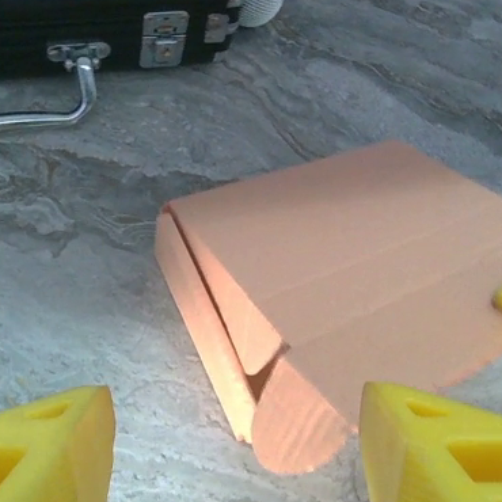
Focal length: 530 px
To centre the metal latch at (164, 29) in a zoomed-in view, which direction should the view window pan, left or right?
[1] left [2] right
1
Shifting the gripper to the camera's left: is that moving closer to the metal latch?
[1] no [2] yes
2
